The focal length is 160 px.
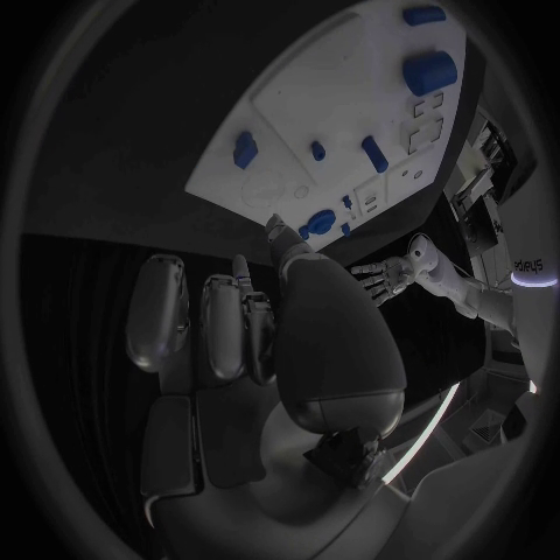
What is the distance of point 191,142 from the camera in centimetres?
12.5

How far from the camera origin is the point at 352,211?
319mm

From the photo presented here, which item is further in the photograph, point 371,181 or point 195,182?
point 371,181

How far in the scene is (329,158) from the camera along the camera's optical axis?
16.7 cm

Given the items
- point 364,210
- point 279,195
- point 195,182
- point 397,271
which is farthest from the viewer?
point 397,271

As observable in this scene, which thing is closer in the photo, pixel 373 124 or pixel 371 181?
pixel 373 124

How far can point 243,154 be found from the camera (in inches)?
4.90

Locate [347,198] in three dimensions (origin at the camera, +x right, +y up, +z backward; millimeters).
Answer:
(134, 121, -264)

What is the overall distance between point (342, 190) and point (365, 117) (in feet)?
0.43

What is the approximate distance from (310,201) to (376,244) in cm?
50.6

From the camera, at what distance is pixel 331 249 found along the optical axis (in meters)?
0.49

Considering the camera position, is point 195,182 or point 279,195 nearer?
point 195,182

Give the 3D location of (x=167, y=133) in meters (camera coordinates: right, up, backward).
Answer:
(-0.106, 0.114, -0.105)

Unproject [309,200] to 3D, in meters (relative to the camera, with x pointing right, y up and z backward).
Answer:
(0.058, 0.108, -0.253)

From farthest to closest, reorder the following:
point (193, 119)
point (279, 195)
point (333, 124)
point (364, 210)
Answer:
point (364, 210)
point (279, 195)
point (333, 124)
point (193, 119)

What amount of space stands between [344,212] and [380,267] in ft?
0.62

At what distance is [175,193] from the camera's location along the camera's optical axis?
0.17 meters

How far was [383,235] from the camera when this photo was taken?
20.49 inches

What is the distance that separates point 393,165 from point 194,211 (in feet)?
1.12

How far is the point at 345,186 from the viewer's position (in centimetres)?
24.0

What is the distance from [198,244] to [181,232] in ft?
0.15

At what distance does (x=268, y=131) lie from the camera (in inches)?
5.32

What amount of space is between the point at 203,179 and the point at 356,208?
0.31 m
